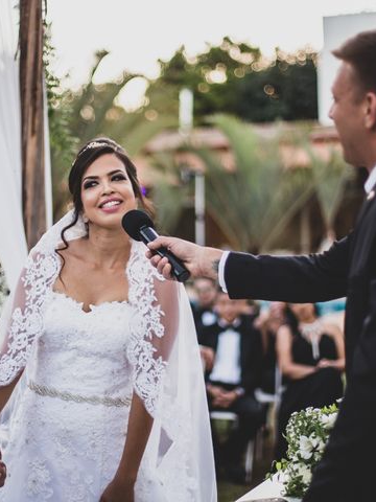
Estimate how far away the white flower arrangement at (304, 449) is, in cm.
313.3
